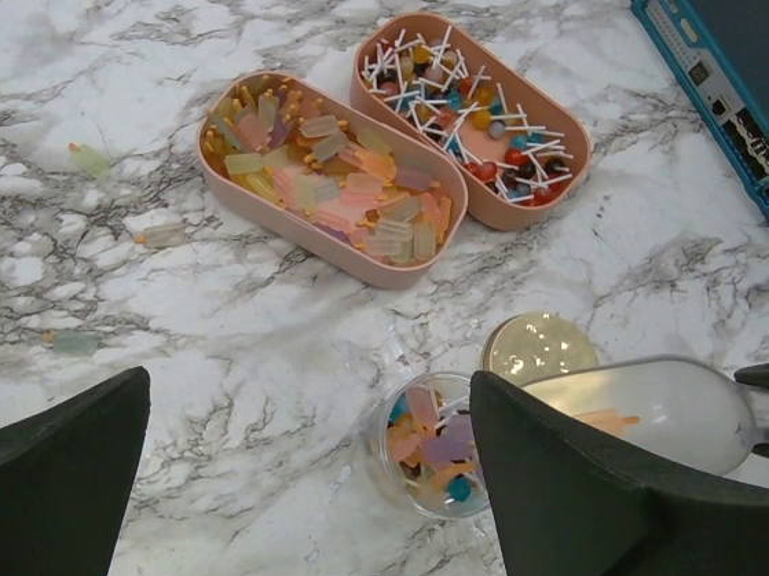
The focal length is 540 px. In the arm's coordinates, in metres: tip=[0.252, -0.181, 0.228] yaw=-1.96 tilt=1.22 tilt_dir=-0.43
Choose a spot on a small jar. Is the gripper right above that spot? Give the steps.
Small jar: at (443, 487)
Spot straight below the gripper: (286, 455)
Gap right in the image ≈ 0.093 m
Gap up in the image ≈ -0.022 m
Image right, in the arm's axes = (cos(yaw), sin(yaw)) = (cos(-1.96), sin(-1.96)) = (-0.379, -0.925)
Image up, in the arm's axes = (-sin(yaw), cos(yaw)) = (0.925, -0.379)
Move = gap right * image right + gap up * image up = 0.093 * (-0.379, -0.925) + (-0.022) * (0.925, -0.379) = (-0.056, -0.078) m
New position = tip + move = (0.252, -0.181) + (-0.056, -0.078) = (0.196, -0.259) m
Length of the move = sqrt((-0.056)^2 + (-0.078)^2) = 0.096 m
Lined up (within 0.02 m)? 0.096 >= 0.02, so no
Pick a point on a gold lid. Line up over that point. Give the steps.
Gold lid: at (535, 345)
Spot straight below the gripper: (286, 455)
Gap right in the image ≈ 0.175 m
Gap up in the image ≈ 0.075 m
Image right, in the arm's axes = (cos(yaw), sin(yaw)) = (cos(-1.96), sin(-1.96)) = (-0.379, -0.925)
Image up, in the arm's axes = (-sin(yaw), cos(yaw)) = (0.925, -0.379)
Move = gap right * image right + gap up * image up = 0.175 * (-0.379, -0.925) + 0.075 * (0.925, -0.379) = (0.003, -0.190) m
New position = tip + move = (0.252, -0.181) + (0.003, -0.190) = (0.255, -0.371) m
Length of the move = sqrt(0.003^2 + (-0.190)^2) = 0.190 m
Lined up already (within 0.02 m)? 0.190 >= 0.02, so no
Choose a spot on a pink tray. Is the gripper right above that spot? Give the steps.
Pink tray: at (241, 201)
Spot straight below the gripper: (286, 455)
Gap right in the image ≈ -0.036 m
Gap up in the image ≈ 0.169 m
Image right, in the arm's axes = (cos(yaw), sin(yaw)) = (cos(-1.96), sin(-1.96)) = (-0.379, -0.925)
Image up, in the arm's axes = (-sin(yaw), cos(yaw)) = (0.925, -0.379)
Move = gap right * image right + gap up * image up = -0.036 * (-0.379, -0.925) + 0.169 * (0.925, -0.379) = (0.170, -0.031) m
New position = tip + move = (0.252, -0.181) + (0.170, -0.031) = (0.422, -0.212) m
Length of the move = sqrt(0.170^2 + (-0.031)^2) = 0.173 m
Lined up (within 0.02 m)? 0.173 >= 0.02, so no
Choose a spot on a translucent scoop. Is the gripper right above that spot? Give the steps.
Translucent scoop: at (669, 404)
Spot straight below the gripper: (286, 455)
Gap right in the image ≈ 0.161 m
Gap up in the image ≈ 0.008 m
Image right, in the arm's axes = (cos(yaw), sin(yaw)) = (cos(-1.96), sin(-1.96)) = (-0.379, -0.925)
Image up, in the arm's axes = (-sin(yaw), cos(yaw)) = (0.925, -0.379)
Move = gap right * image right + gap up * image up = 0.161 * (-0.379, -0.925) + 0.008 * (0.925, -0.379) = (-0.054, -0.152) m
New position = tip + move = (0.252, -0.181) + (-0.054, -0.152) = (0.198, -0.333) m
Length of the move = sqrt((-0.054)^2 + (-0.152)^2) = 0.161 m
Lined up (within 0.02 m)? 0.161 >= 0.02, so no
